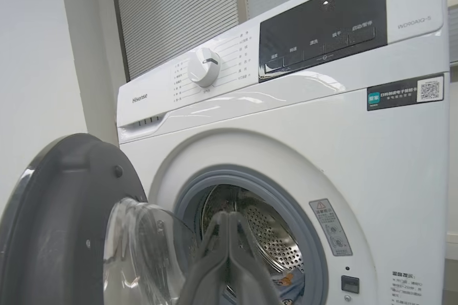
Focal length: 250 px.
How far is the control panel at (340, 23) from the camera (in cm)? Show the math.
Real span ≈ 14.9 cm
Opposite edges: (259, 48), (386, 10)
Span in pixels = √((386 - 259)² + (48 - 10)²) = 133 px
Distance from the camera = focal length · real span / span in pixels = 250 · 14.9 / 133 = 28.0 cm
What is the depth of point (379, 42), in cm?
26.0
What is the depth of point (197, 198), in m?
0.509
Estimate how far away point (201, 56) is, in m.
0.391
